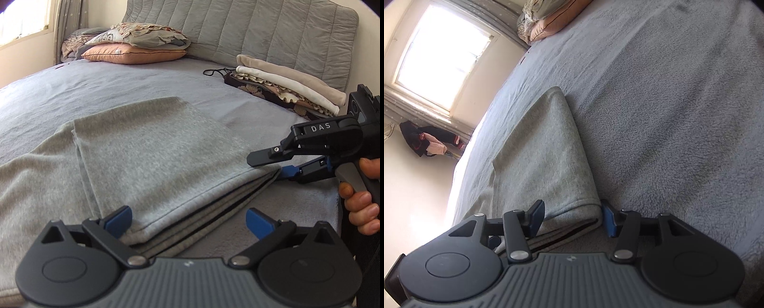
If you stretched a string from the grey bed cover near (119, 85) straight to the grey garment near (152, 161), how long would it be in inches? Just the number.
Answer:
14.8
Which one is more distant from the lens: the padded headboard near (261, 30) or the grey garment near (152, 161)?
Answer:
padded headboard
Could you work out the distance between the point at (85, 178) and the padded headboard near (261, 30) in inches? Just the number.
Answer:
37.2
